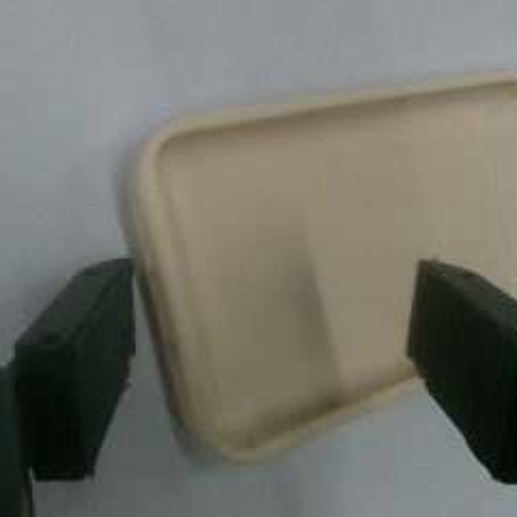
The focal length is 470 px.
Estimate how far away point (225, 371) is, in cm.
12.3
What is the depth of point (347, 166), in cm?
13.6
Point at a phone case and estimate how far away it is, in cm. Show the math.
Position in the image: (378, 216)
Opposite edges: (362, 90), (407, 391)
Size in the image = sqrt((407 - 362)^2 + (391 - 90)^2) = 304 px
Actual size: about 8.9 cm
Distance from the camera = focal length * actual size / size in the image = 470 * 8.9 / 304 = 13.8 cm
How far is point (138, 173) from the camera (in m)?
0.109
